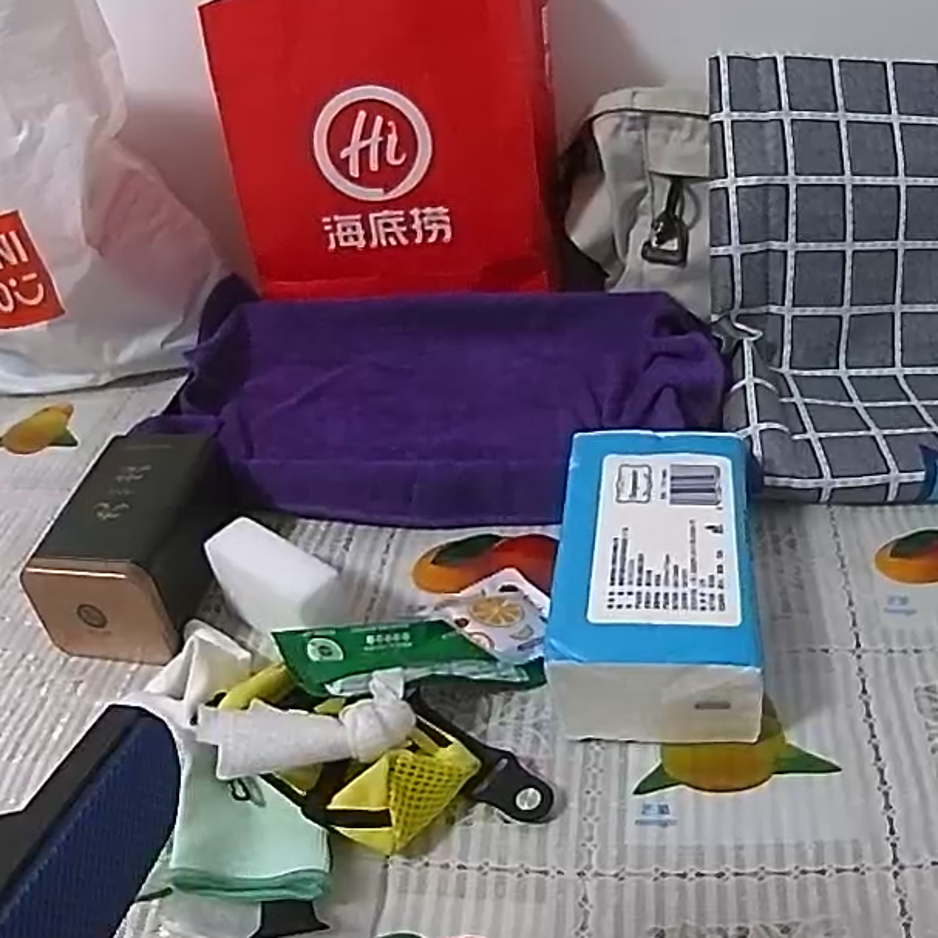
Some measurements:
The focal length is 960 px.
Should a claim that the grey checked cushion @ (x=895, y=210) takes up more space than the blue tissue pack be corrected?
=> no
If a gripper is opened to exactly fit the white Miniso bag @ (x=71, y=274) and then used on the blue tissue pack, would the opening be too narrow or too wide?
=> too wide
